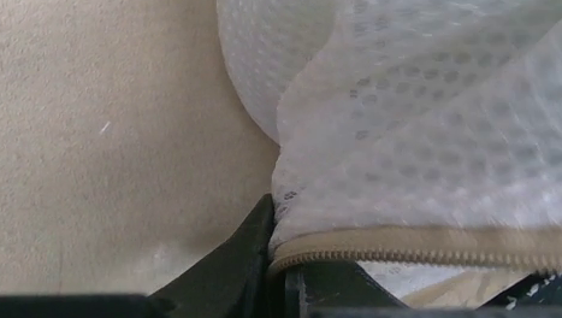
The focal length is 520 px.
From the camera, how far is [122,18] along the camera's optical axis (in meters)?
0.16

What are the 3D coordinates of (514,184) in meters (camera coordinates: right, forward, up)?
(0.035, 0.075, -0.004)

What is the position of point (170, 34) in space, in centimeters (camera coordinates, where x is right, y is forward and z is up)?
(-3.6, 16.9, 4.1)

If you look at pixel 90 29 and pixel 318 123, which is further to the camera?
pixel 90 29

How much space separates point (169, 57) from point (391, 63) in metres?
0.10

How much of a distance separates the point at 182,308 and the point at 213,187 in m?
0.11

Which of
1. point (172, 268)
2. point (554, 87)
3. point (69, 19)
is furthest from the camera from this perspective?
point (172, 268)

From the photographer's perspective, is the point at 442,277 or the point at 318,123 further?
the point at 442,277

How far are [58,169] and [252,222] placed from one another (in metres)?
0.07

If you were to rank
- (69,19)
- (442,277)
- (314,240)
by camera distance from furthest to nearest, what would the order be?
(442,277), (69,19), (314,240)

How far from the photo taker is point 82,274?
0.549ft

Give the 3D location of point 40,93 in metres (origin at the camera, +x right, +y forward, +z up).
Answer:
(-0.070, 0.154, 0.019)

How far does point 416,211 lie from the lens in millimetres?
82

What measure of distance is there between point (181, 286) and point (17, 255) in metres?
0.09

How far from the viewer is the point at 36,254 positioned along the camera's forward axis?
0.16 metres

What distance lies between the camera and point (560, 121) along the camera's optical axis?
0.07 metres

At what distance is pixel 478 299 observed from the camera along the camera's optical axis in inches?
10.30

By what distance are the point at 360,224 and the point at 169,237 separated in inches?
4.16

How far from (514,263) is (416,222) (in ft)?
0.05

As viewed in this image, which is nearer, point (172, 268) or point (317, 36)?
point (317, 36)

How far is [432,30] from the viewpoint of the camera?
8.8 cm

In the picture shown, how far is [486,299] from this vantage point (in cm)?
26.5

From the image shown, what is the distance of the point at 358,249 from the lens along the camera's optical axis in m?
0.09
